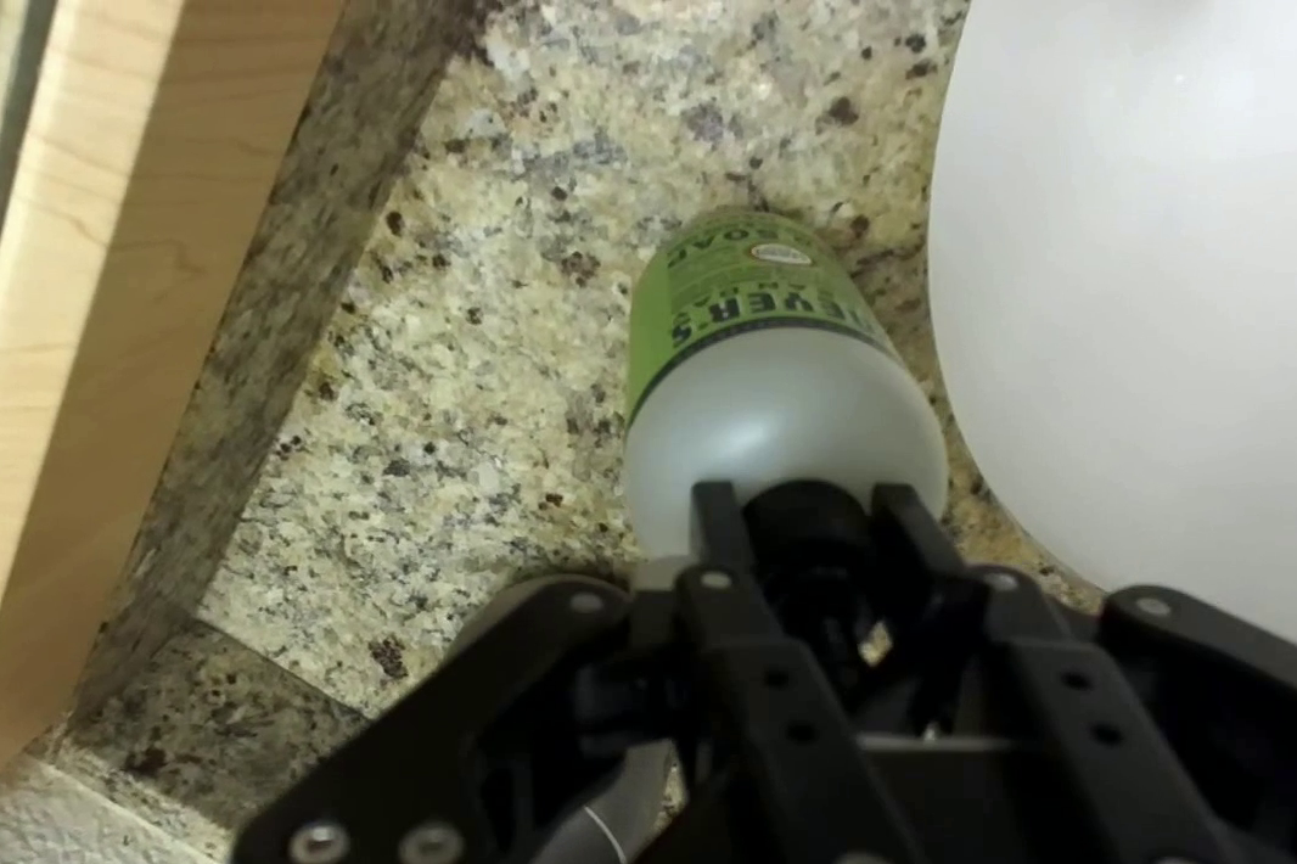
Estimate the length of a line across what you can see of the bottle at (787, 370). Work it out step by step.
Actual size ≈ 5.8 cm
Edges: (625, 395), (899, 354)
Size in pixels = √((899 − 625)² + (395 − 354)²) = 277 px
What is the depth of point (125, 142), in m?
0.157
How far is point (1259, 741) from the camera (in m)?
0.105
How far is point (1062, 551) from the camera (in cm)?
30.7
